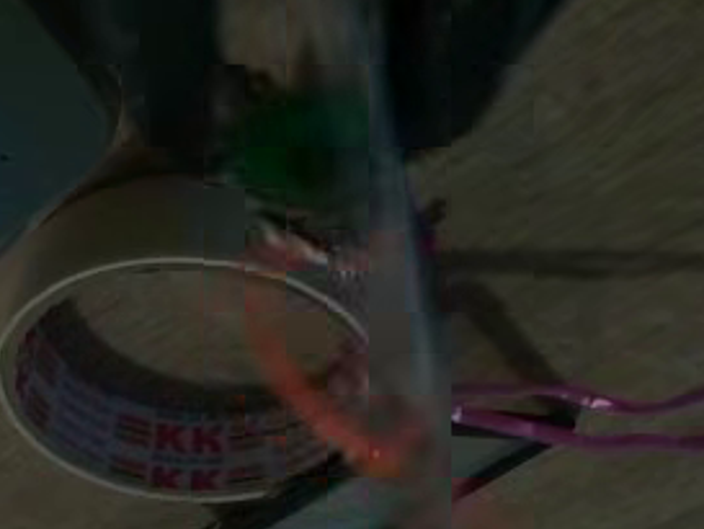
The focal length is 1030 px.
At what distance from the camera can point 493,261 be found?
0.239 metres

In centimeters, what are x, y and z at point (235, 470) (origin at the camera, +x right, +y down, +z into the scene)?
(-3.1, 5.5, 27.1)

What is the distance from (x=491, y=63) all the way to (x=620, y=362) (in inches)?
7.68

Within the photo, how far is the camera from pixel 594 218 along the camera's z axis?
0.231 meters

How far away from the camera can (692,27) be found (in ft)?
0.649

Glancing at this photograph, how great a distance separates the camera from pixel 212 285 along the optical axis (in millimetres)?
240

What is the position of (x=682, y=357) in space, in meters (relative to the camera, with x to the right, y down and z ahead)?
(0.080, 0.023, 0.264)

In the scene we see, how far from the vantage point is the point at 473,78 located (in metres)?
0.083

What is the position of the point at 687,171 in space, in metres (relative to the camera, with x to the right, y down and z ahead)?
(0.069, -0.019, 0.223)

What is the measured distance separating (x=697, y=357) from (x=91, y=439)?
0.501 feet

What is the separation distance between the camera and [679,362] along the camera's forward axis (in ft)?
0.870

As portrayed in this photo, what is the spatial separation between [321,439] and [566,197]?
95mm

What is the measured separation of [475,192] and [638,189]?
0.110ft

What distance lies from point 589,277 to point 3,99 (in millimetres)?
139

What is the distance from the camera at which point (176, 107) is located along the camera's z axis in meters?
0.083

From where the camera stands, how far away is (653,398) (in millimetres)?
274

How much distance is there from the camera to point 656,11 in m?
0.195

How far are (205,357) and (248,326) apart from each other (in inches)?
0.63
